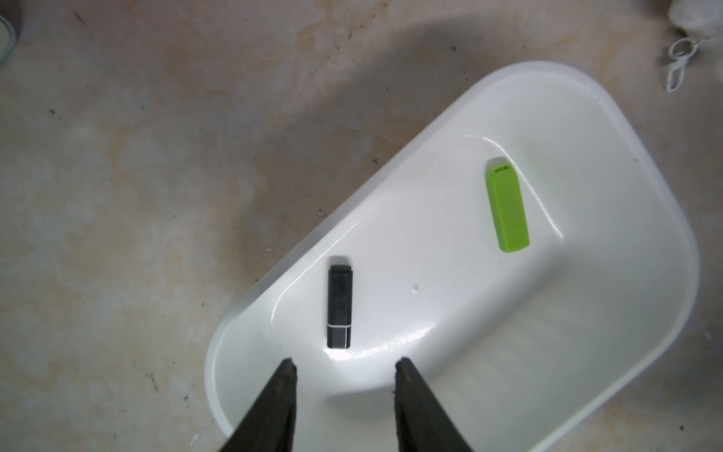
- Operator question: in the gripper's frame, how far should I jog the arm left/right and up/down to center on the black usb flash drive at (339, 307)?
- left by 0.011 m, down by 0.041 m
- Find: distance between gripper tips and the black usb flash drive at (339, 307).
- 0.085 m
